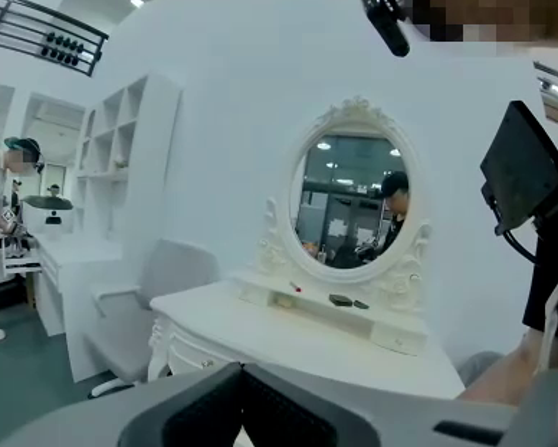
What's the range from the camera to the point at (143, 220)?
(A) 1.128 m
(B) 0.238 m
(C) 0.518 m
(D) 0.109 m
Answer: (A)
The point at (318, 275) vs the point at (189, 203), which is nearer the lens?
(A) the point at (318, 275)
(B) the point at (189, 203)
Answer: (A)
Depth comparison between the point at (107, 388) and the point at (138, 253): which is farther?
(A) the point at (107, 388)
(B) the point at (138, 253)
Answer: (B)
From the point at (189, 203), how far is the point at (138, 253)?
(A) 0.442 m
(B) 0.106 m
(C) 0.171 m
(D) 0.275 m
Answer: (A)
